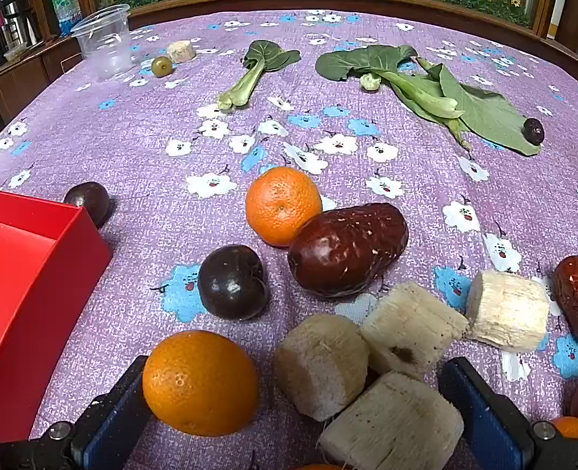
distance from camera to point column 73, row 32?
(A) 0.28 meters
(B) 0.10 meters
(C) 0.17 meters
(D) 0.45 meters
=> (A)
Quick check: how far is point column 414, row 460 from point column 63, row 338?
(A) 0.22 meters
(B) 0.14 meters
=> (B)
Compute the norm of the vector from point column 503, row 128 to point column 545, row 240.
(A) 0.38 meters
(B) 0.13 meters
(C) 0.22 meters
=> (B)
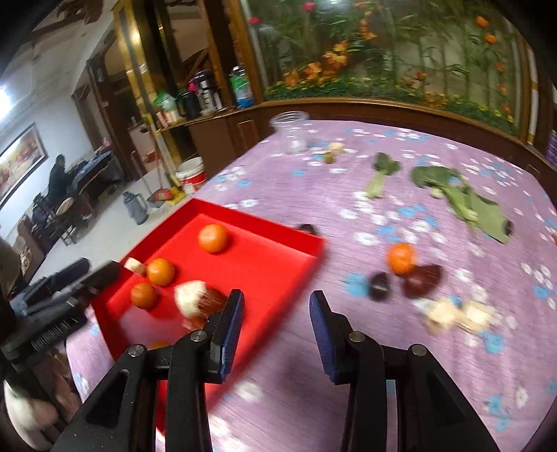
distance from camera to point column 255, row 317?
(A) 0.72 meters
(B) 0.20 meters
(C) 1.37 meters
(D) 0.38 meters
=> (B)
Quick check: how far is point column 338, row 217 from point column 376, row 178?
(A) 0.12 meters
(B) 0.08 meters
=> (A)
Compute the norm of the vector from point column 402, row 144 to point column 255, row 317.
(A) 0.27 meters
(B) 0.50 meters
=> (B)
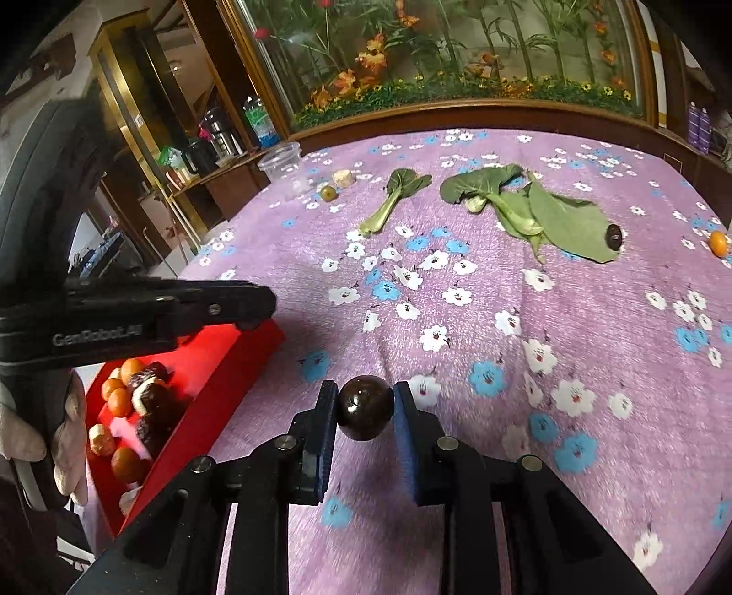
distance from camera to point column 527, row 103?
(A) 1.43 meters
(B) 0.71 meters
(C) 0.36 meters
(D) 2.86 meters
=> (B)
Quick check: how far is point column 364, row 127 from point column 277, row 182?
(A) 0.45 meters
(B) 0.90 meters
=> (B)
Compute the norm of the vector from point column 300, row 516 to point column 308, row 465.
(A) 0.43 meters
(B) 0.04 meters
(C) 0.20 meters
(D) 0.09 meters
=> (D)
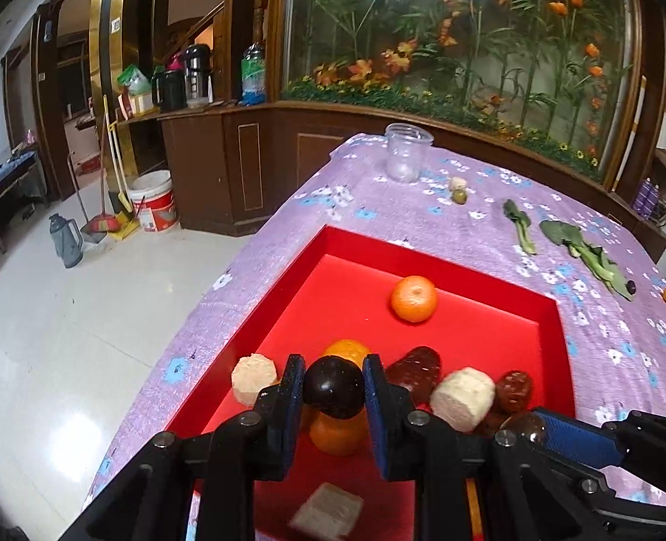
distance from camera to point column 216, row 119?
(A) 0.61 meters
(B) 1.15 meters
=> (B)
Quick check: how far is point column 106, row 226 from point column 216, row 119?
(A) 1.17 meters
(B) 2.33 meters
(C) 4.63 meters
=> (A)
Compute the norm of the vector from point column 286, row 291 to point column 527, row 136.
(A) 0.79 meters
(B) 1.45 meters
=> (B)
